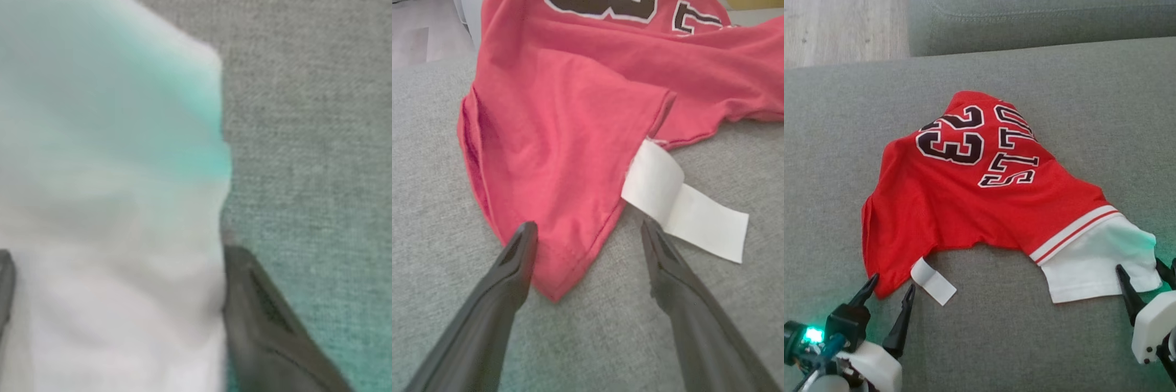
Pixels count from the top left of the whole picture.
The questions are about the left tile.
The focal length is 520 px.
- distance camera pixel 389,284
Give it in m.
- Its depth is about 0.104 meters.
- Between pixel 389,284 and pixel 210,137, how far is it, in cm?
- approx 4.4 centimeters
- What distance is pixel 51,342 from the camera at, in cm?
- 9.2 centimeters from the camera.
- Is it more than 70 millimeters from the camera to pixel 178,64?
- yes
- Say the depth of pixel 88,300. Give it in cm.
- The camera is 9.6 centimeters from pixel 88,300.
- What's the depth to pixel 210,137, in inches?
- 3.7 inches or so.
